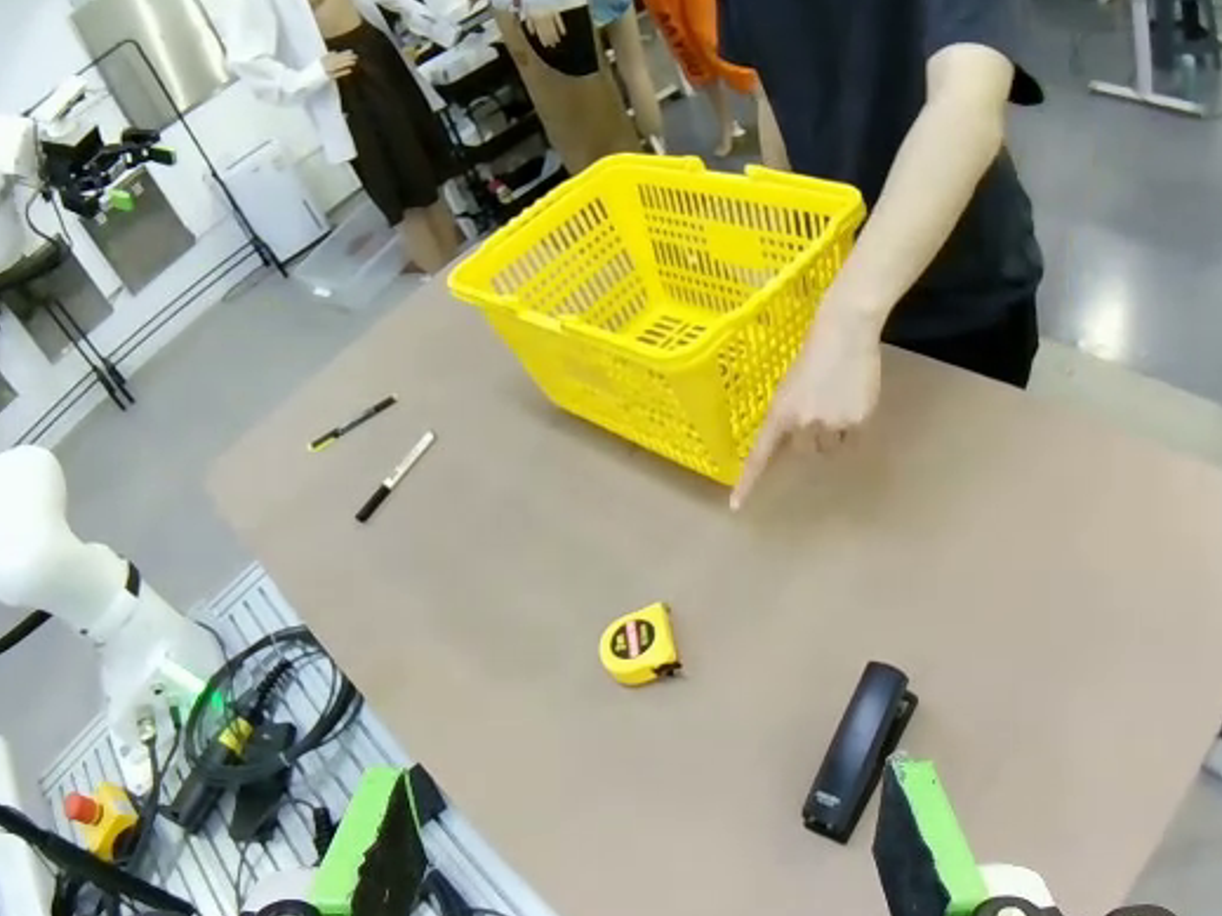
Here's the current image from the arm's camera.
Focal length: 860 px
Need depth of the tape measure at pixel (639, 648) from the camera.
66.0 centimetres
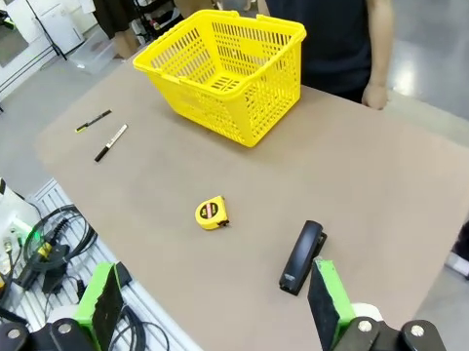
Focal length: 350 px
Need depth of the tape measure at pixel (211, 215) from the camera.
66.1 centimetres
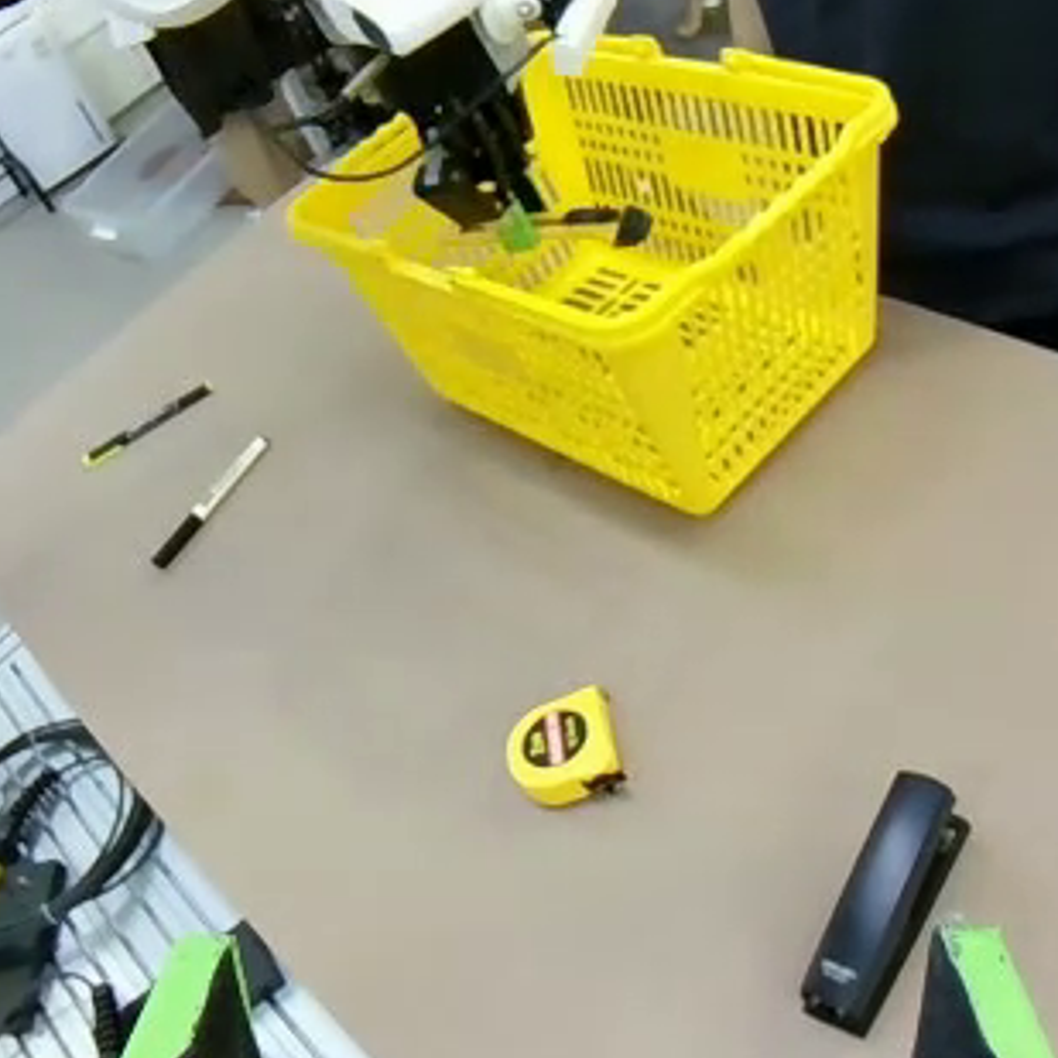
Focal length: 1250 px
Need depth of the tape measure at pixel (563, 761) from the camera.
65.8 centimetres
